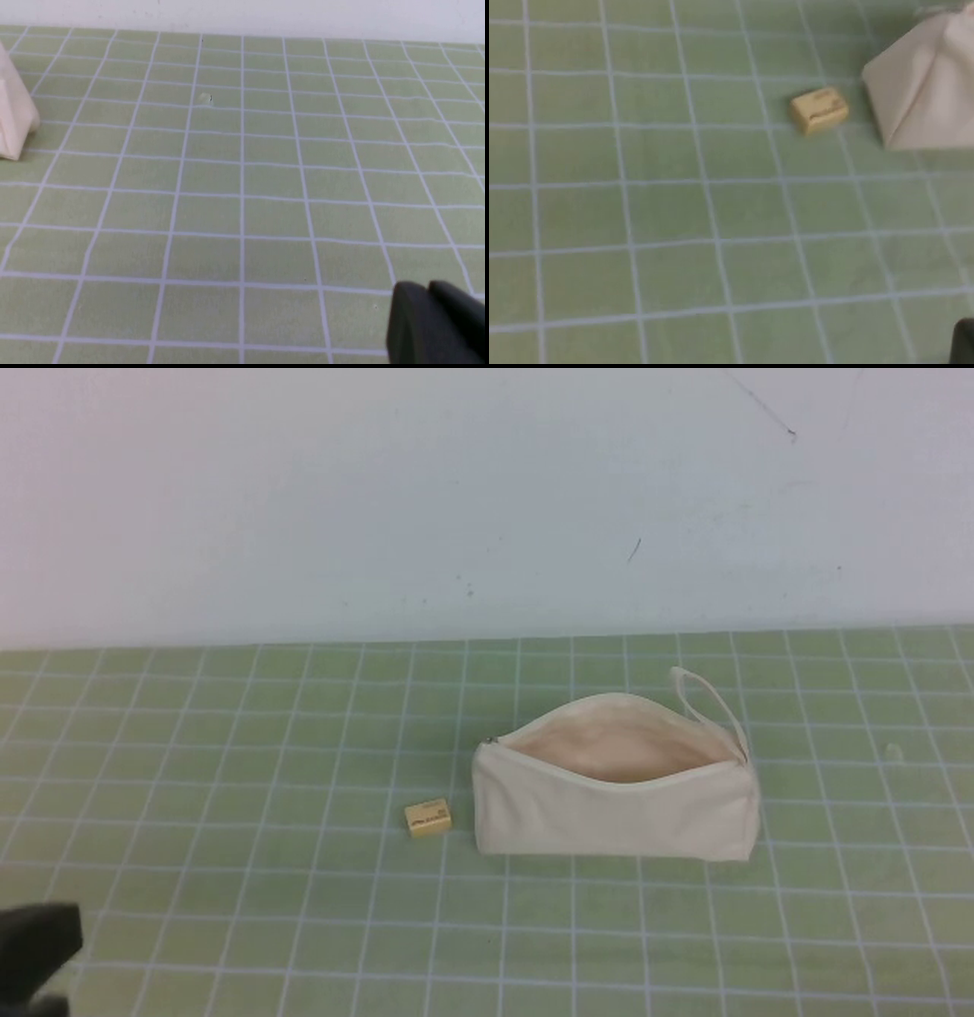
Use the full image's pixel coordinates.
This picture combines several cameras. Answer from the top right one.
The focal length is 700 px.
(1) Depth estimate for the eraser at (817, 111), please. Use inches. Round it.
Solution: Somewhere near 18 in.
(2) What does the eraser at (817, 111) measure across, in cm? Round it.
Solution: Around 4 cm across.
